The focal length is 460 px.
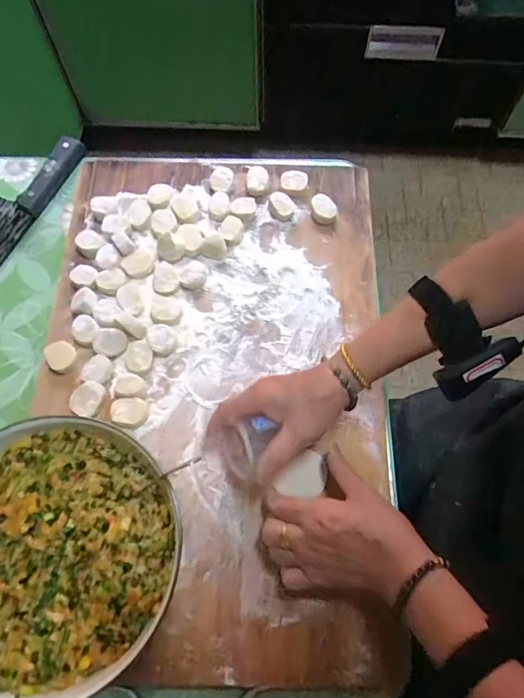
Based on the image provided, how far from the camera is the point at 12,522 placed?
0.359 metres

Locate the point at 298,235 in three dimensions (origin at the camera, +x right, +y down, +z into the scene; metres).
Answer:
(0.044, -0.134, 0.548)

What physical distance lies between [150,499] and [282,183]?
389mm

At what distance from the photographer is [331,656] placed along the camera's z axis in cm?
38.5

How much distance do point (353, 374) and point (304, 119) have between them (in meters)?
0.993

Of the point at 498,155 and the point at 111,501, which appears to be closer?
the point at 111,501

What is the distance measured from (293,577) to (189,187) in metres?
0.453

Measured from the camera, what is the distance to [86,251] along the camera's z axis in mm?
536

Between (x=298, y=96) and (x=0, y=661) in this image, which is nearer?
(x=0, y=661)

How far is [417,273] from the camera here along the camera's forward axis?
3.422 ft

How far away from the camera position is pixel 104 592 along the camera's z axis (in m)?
0.340

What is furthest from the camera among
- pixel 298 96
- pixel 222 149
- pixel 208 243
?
pixel 222 149

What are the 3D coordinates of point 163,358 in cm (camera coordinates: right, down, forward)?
(-10.2, 1.0, 49.1)

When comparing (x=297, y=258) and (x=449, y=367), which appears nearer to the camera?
(x=449, y=367)

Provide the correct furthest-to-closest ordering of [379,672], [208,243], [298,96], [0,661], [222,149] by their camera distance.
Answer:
[222,149] > [298,96] > [208,243] > [379,672] > [0,661]

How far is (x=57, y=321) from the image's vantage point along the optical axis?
0.516 m

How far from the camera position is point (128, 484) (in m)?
0.395

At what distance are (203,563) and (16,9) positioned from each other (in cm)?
109.9

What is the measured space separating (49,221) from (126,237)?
12.5 cm

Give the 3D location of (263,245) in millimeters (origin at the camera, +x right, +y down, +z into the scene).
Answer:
(3, -123, 549)

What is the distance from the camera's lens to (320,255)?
54.0 cm

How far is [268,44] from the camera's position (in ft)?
3.005

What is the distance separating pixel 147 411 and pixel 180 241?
19.4cm
